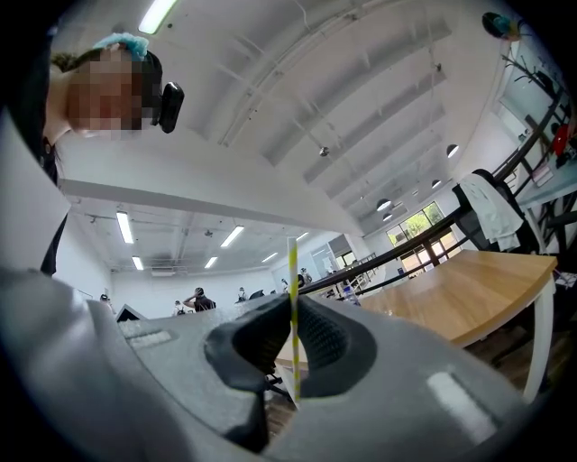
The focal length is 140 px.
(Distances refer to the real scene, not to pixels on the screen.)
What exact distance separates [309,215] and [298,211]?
413mm

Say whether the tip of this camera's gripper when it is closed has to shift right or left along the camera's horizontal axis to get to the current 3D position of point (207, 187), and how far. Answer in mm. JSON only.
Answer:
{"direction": "left", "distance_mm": 1025}

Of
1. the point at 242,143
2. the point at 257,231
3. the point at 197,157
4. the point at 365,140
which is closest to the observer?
the point at 197,157

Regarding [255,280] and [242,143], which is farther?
[255,280]

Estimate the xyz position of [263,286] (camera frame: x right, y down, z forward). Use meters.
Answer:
(-1.329, 2.889, 6.474)

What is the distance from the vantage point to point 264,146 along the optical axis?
270.8 cm

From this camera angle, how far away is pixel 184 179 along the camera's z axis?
131.9 cm

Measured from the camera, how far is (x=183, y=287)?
475.3 cm

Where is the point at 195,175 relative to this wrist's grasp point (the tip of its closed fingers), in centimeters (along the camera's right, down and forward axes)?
(-117.7, -71.5, 133.7)

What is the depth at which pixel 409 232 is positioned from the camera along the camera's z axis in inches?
214.44

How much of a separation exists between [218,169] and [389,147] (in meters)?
5.19

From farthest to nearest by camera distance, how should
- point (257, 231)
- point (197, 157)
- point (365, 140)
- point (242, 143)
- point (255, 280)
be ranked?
point (255, 280) → point (257, 231) → point (365, 140) → point (242, 143) → point (197, 157)

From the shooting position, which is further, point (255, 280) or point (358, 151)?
point (255, 280)

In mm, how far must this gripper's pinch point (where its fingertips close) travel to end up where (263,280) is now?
7131

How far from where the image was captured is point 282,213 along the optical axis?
2429 millimetres

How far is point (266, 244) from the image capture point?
6430 mm

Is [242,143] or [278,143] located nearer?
[242,143]

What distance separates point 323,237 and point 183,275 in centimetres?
654.6

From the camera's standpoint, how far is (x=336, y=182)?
465.0 centimetres

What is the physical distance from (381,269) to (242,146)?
7.84m

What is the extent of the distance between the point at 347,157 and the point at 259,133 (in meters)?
2.73

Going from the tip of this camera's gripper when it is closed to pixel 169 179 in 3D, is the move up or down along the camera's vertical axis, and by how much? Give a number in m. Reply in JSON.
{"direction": "up", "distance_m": 0.600}

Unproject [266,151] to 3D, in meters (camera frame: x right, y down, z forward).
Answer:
(-0.539, -1.747, 2.825)

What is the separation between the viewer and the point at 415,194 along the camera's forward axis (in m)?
5.04

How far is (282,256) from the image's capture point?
262.44 inches

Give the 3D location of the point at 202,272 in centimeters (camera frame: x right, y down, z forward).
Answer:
(-407.7, 205.6, 556.1)

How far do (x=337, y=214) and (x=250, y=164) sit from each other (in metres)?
3.62
